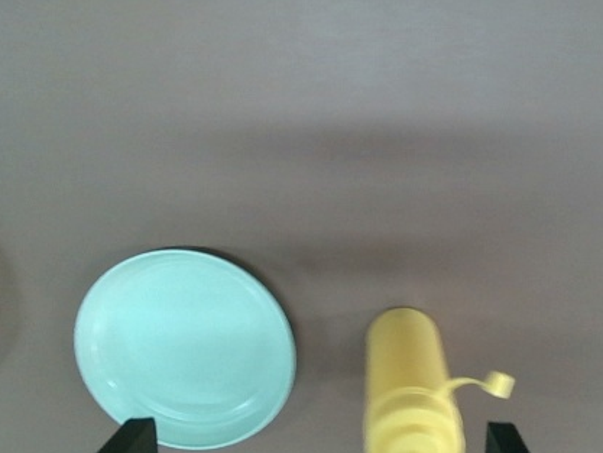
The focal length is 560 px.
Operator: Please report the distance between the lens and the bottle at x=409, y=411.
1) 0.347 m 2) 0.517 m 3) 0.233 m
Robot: 1)
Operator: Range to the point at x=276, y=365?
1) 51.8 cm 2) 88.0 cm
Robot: 1)
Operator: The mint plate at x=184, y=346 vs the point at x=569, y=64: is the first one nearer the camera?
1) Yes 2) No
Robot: 2)
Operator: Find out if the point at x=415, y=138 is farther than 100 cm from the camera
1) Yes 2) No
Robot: 2)
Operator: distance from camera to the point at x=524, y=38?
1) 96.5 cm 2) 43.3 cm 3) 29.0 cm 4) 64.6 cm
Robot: 2)
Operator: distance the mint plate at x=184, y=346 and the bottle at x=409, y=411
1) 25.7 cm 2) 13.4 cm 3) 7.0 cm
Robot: 1)
